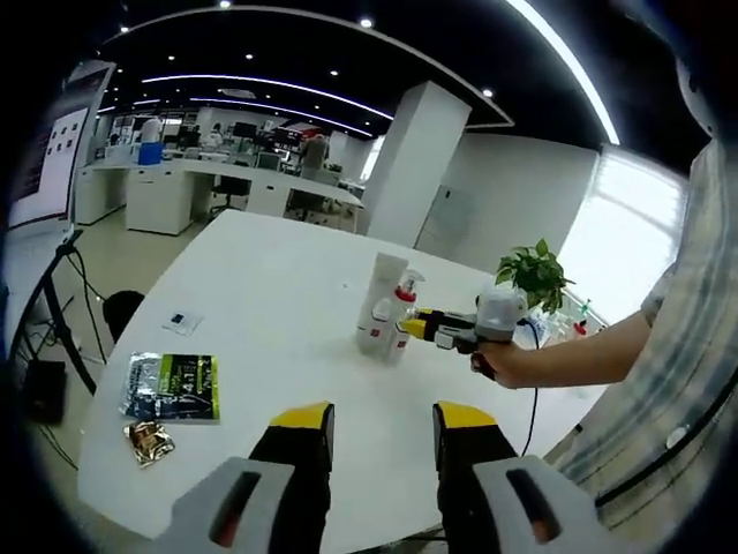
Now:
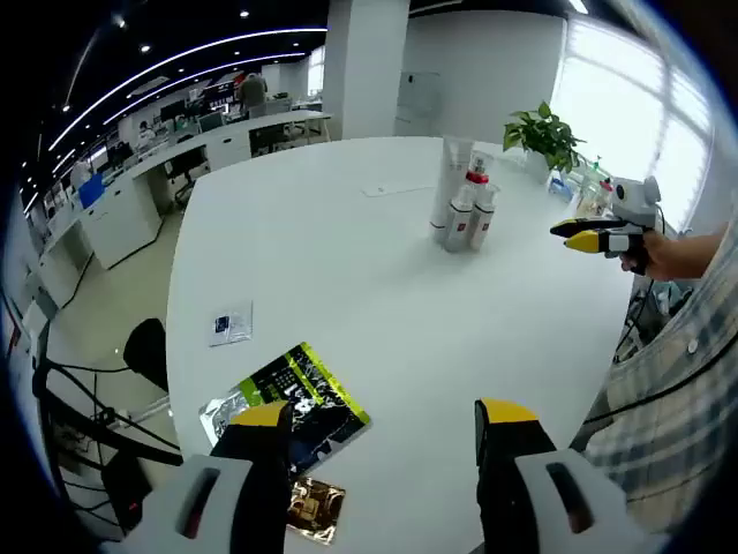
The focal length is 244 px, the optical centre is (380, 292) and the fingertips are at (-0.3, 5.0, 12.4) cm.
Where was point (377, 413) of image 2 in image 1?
[228, 421]
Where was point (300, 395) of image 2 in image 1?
[191, 381]
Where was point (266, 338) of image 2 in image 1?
[196, 344]
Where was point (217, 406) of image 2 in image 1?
[145, 356]
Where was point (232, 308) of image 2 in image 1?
[188, 314]
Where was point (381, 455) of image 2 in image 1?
[211, 443]
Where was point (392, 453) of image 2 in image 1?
[219, 447]
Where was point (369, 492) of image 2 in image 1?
[189, 459]
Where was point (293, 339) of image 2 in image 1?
[210, 351]
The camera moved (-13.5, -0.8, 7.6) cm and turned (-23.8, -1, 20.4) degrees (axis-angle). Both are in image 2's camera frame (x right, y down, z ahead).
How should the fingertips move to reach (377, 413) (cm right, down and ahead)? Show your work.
In image 1: (228, 421)
Lens distortion: too large to triangulate
Estimated depth: about 21.6 cm
Right of the camera: about -0.2 cm
Down from the camera: about 11.8 cm
Offset = (right, down, depth) - fingertips = (-0.2, 11.8, 21.6) - (-0.3, 5.0, 12.4) = (0.1, 6.8, 9.2) cm
Would closing now pinch that exact spot? no
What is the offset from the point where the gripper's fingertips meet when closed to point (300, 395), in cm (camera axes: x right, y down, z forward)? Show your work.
In image 1: (191, 381)
Lens distortion: too large to triangulate
Estimated depth: about 22.0 cm
Right of the camera: about -7.9 cm
Down from the camera: about 10.3 cm
Offset = (right, down, depth) - fingertips = (-7.9, 10.3, 22.0) - (-0.3, 5.0, 12.4) = (-7.6, 5.3, 9.6) cm
Would closing now pinch that exact spot? no
